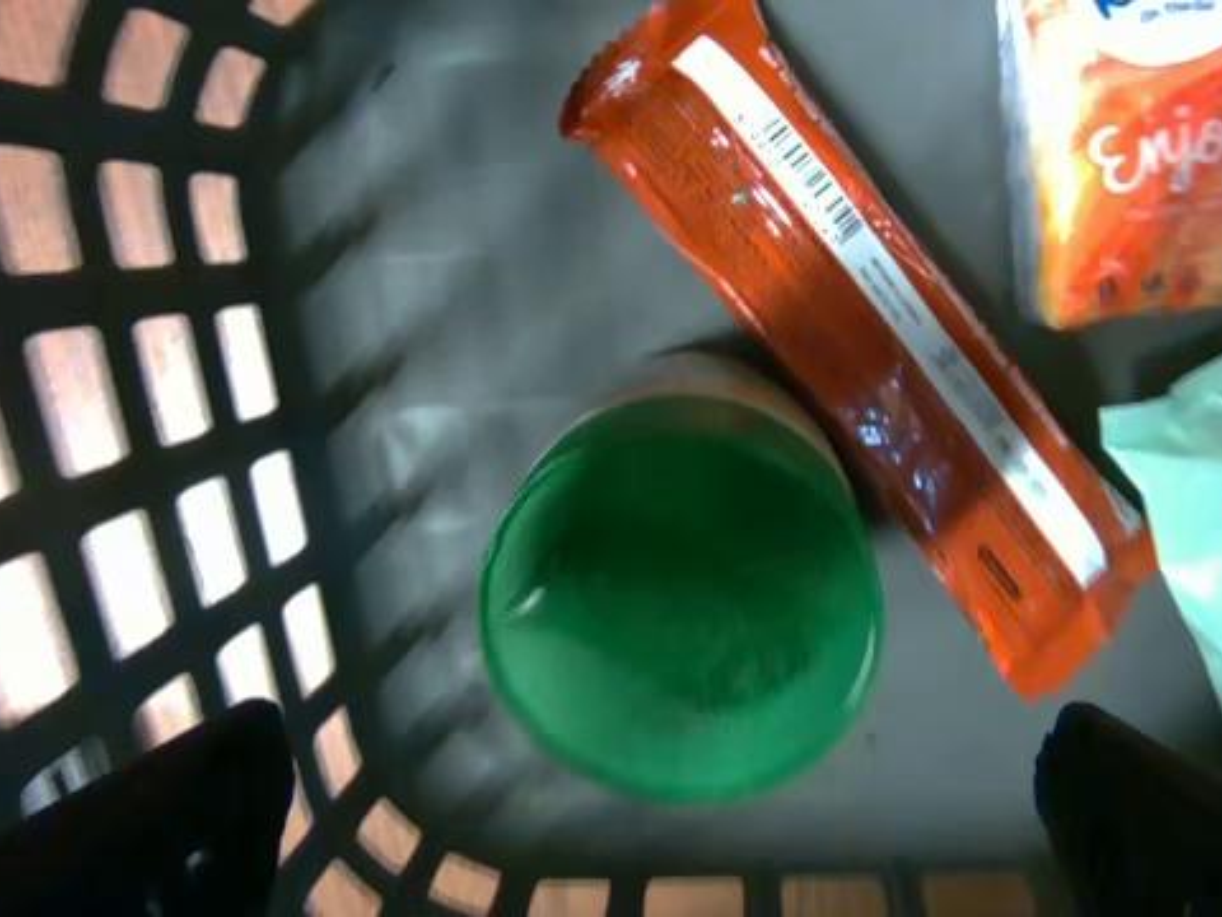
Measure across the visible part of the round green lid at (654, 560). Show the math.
Physical size: about 6.6 cm
Edges: (554, 447), (824, 752)
Apparent size = sqrt((824 - 554)^2 + (752 - 447)^2) = 407 px
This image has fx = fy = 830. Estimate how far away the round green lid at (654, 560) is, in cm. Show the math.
Depth = focal length * physical size / apparent size = 830 * 6.6 / 407 = 13.5 cm
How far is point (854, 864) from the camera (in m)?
0.223
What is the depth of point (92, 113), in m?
0.148
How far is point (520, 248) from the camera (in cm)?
20.3
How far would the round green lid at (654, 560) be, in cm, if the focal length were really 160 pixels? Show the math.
Depth = focal length * physical size / apparent size = 160 * 6.6 / 407 = 2.6 cm
